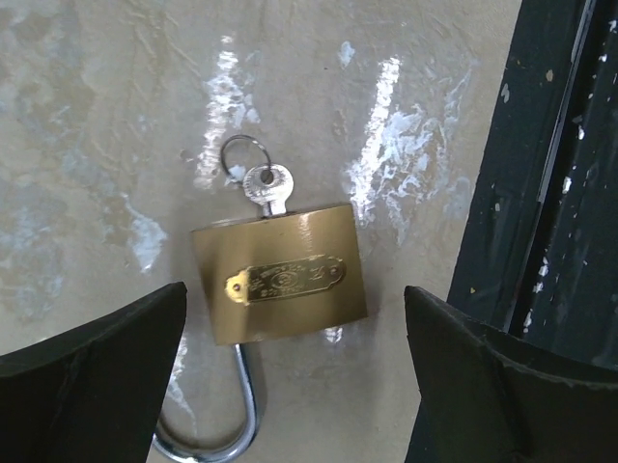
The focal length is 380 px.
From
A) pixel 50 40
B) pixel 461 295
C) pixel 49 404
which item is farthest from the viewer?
pixel 461 295

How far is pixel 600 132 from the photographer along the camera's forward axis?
0.563 ft

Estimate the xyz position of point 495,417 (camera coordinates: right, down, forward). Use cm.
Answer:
(3.7, 3.8, 7.7)

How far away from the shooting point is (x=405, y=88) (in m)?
0.16

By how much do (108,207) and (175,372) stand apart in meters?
0.08

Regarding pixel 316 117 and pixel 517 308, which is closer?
pixel 316 117

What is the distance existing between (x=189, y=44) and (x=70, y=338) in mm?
120

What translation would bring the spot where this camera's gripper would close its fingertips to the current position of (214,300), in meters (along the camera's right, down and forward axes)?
(-0.033, 0.003, 0.007)

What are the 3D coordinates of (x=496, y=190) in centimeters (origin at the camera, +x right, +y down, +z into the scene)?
(8.5, -2.1, 17.5)

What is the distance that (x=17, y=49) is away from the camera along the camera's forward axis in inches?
5.75

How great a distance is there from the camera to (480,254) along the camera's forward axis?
179mm

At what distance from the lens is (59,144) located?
15.3 centimetres

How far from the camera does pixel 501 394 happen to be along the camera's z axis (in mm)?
75

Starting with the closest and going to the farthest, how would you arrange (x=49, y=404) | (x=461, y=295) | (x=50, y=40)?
(x=49, y=404) → (x=50, y=40) → (x=461, y=295)

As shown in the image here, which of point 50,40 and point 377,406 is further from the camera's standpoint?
point 377,406

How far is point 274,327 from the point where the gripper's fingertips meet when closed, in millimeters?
18

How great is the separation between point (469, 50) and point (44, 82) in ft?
0.58

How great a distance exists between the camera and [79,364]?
0.08 metres

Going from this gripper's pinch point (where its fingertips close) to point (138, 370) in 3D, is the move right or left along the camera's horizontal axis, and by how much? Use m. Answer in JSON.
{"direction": "left", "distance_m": 0.042}

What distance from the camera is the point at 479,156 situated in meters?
0.17

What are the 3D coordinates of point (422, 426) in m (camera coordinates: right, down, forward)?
(0.054, 0.097, 0.189)

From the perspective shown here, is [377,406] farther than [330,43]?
Yes

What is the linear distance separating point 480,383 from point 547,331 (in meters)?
0.13

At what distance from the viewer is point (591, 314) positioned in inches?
7.22

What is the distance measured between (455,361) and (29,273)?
171 millimetres

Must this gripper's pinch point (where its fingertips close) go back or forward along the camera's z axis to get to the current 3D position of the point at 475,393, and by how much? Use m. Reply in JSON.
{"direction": "back", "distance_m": 0.062}
